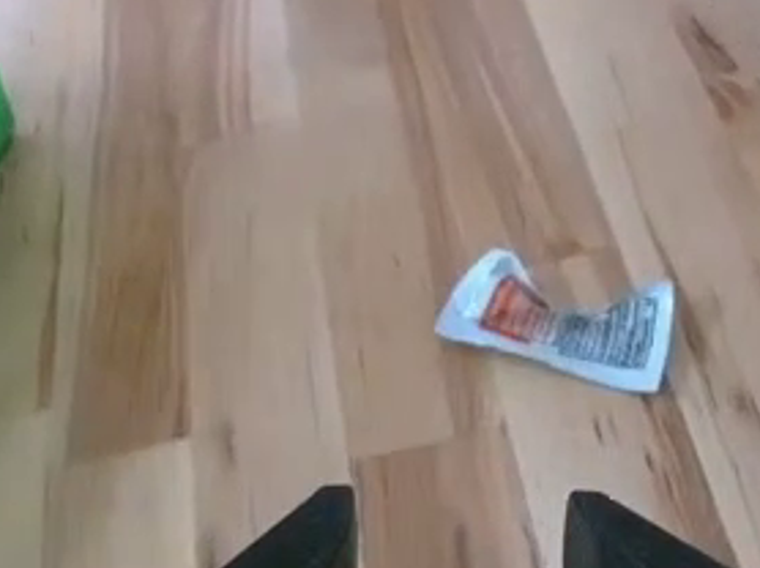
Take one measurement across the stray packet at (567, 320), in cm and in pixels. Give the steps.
Actual size ≈ 6.3 cm
Endpoints: (448, 298), (674, 341)
Size in pixels = sqrt((674 - 448)^2 + (341 - 298)^2) = 230 px
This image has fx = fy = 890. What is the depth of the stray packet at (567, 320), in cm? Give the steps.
Distance = focal length * actual size / size in pixels = 890 * 6.3 / 230 = 24.4 cm
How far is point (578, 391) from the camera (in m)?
0.237
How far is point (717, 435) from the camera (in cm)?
22.3
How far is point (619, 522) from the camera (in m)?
0.095
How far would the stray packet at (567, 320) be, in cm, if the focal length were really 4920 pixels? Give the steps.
Distance = focal length * actual size / size in pixels = 4920 * 6.3 / 230 = 134.8 cm
